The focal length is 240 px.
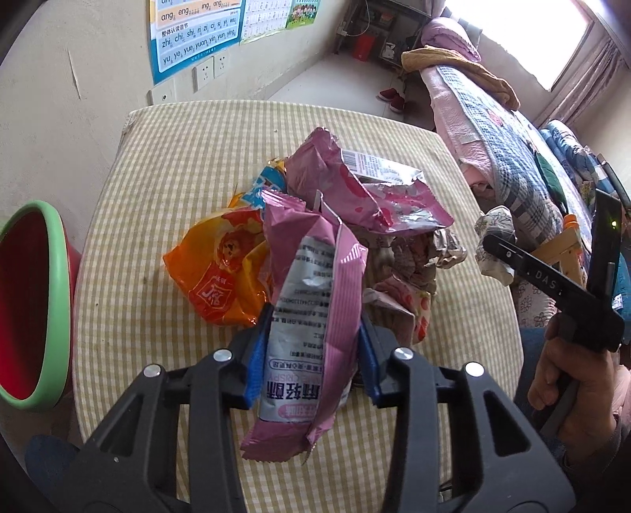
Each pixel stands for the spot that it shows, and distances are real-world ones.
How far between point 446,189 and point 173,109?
43.5cm

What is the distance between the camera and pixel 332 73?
1.416 m

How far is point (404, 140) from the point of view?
0.359 metres

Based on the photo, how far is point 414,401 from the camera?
0.053 meters

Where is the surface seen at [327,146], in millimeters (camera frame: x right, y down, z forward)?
(11, -79, 180)

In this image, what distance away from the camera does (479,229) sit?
221mm

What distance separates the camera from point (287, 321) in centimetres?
9.6

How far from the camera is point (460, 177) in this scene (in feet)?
1.171

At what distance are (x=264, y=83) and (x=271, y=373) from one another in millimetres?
1225

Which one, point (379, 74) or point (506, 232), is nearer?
point (506, 232)

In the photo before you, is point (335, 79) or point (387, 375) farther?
point (335, 79)

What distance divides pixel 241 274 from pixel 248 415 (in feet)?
0.373

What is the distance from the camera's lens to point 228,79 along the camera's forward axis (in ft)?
2.236

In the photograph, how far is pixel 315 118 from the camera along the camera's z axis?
12.86 inches

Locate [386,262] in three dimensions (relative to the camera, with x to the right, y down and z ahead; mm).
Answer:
(74, 16, 241)

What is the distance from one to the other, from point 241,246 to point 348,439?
0.179 meters

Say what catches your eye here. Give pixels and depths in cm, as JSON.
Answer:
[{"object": "orange bag", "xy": [224, 268], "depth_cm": 15.3}, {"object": "yellow checked cloth", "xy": [165, 165], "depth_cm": 23.0}]

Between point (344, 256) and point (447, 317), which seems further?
point (447, 317)
